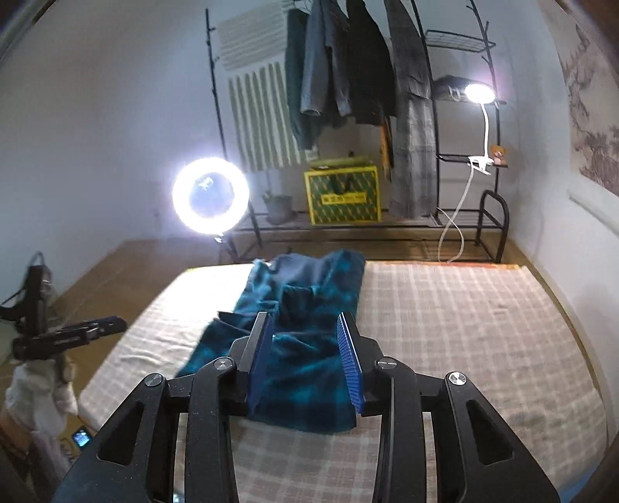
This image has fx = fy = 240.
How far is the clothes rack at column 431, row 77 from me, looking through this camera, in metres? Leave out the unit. 0.539
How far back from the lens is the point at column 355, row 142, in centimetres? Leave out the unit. 103.0
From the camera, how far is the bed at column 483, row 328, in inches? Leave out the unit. 13.2
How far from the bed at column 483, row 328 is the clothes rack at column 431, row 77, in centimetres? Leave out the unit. 76.5
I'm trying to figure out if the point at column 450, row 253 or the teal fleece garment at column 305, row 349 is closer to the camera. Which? teal fleece garment at column 305, row 349
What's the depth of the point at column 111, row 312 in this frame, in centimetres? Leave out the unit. 108.9
